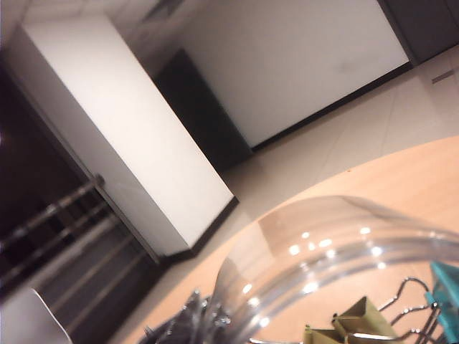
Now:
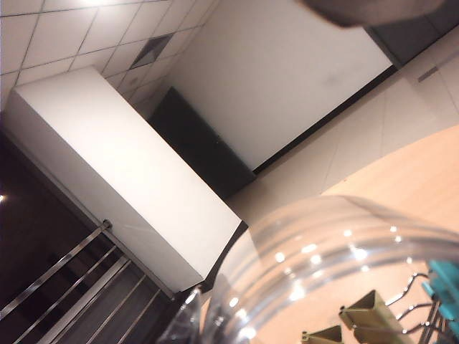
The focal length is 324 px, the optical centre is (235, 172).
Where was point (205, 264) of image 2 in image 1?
[193, 233]
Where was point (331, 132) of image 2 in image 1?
[336, 120]
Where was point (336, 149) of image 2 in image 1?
[338, 138]
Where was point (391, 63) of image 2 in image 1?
[408, 59]
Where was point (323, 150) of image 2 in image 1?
[325, 137]
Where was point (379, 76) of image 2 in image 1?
[393, 71]
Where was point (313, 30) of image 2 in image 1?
[336, 12]
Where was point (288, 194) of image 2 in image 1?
[283, 176]
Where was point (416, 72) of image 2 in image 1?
[431, 72]
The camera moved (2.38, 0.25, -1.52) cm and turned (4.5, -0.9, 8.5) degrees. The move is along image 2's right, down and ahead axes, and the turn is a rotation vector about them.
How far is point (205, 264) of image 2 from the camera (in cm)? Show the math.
Same point in image 1: (193, 233)
Lens distortion: small
Corrected for the turn = (193, 233) rotated by (-4.5, 0.9, -8.5) degrees = (209, 265)
Disparity in x = 209 - 205 = 4 px, too small to triangulate
Estimated depth: about 320.7 cm
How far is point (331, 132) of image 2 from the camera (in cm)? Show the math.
Same point in image 1: (336, 120)
Lens distortion: small
Corrected for the turn = (336, 120) rotated by (-4.5, 0.9, -8.5) degrees = (334, 131)
Disparity in x = 334 - 331 = 3 px, too small to triangulate
Estimated depth: about 446.1 cm
